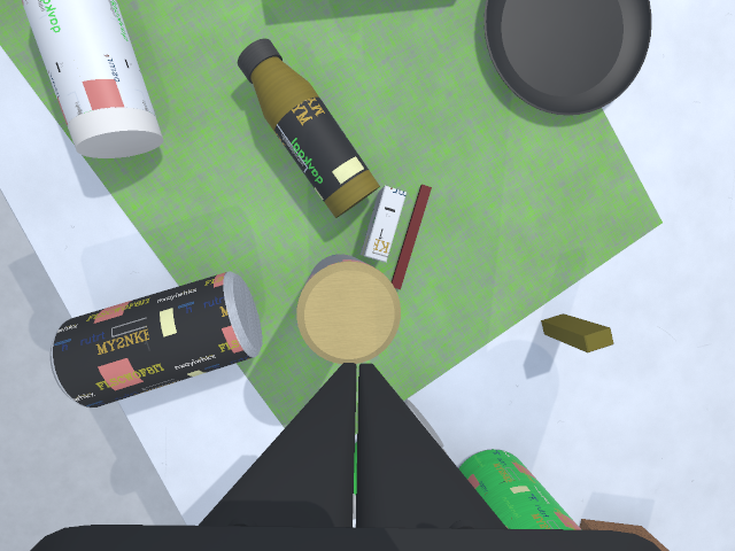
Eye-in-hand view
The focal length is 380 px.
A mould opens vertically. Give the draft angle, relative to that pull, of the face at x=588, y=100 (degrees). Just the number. 69
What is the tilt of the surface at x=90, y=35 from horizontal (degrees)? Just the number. 30
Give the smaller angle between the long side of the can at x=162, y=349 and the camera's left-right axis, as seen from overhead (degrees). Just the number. 17
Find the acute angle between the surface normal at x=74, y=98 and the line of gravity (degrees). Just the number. 17
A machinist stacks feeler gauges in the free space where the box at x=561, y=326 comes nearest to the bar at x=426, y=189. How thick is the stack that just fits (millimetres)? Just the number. 132
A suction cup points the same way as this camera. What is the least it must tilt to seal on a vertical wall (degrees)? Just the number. 82
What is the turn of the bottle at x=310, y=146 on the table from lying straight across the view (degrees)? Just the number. 55
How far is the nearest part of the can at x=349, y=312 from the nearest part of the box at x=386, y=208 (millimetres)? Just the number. 4
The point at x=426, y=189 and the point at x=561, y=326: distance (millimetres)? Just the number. 159
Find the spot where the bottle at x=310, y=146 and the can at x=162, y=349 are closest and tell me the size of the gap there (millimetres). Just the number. 85
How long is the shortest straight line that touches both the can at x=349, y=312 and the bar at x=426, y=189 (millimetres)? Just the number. 16
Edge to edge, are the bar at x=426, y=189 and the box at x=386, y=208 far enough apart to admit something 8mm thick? Yes
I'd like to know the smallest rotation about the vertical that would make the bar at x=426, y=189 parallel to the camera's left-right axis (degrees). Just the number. 73
